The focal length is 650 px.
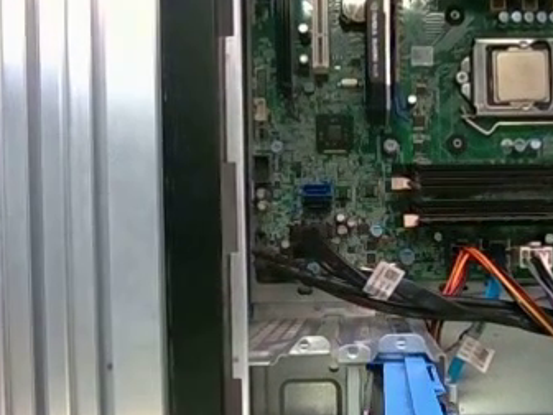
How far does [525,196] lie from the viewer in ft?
1.183

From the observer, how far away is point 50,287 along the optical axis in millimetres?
418

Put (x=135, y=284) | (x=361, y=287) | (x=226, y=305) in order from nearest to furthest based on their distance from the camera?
(x=226, y=305), (x=361, y=287), (x=135, y=284)

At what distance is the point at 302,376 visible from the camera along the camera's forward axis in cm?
39.2

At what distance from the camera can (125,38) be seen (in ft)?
1.379

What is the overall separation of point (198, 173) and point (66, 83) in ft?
0.743

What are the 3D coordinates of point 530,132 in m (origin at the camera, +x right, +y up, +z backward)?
(0.149, 0.044, -0.368)

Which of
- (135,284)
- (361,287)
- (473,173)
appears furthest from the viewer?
(135,284)

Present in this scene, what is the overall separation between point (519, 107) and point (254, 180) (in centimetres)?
15.9

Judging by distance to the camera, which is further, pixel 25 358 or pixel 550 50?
pixel 25 358

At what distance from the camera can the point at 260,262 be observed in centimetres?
37.3

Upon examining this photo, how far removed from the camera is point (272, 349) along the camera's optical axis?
263mm

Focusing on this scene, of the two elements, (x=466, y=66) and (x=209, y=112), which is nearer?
(x=209, y=112)

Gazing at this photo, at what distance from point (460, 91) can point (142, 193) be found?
0.658 feet

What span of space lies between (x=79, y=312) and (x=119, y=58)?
156mm

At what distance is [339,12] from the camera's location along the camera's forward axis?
15.06 inches

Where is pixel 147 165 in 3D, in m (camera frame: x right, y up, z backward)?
(-0.077, 0.025, -0.415)

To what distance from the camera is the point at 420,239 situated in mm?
371

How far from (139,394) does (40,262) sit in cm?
10.0

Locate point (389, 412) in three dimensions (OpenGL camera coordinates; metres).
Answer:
(0.029, -0.054, -0.166)

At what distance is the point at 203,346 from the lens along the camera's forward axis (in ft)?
0.744

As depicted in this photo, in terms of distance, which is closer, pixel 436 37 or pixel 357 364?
pixel 357 364

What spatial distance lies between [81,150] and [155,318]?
112 mm
